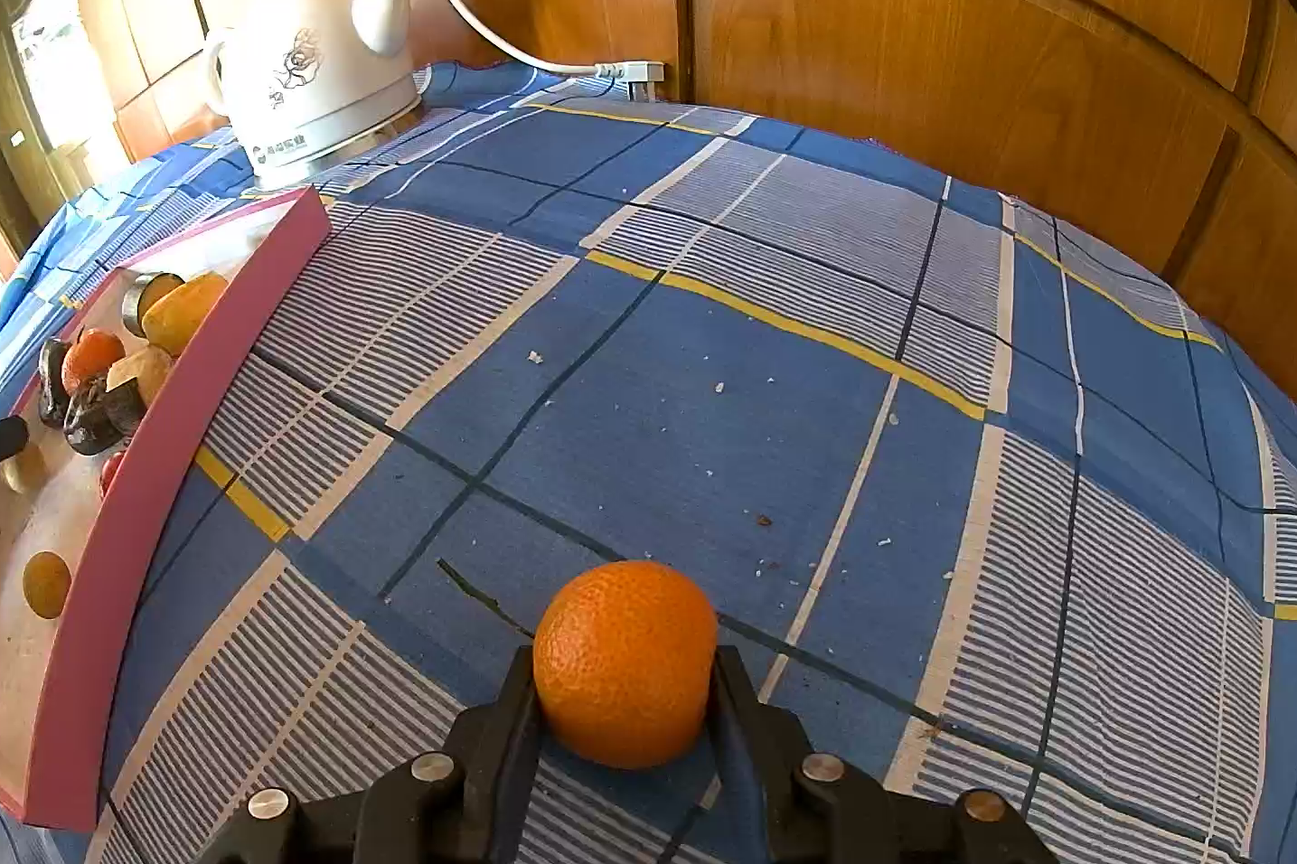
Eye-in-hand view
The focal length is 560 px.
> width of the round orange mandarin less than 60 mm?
Yes.
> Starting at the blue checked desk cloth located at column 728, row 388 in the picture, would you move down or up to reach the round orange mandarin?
Down.
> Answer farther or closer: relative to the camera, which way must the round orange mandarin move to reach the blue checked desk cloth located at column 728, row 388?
Farther.
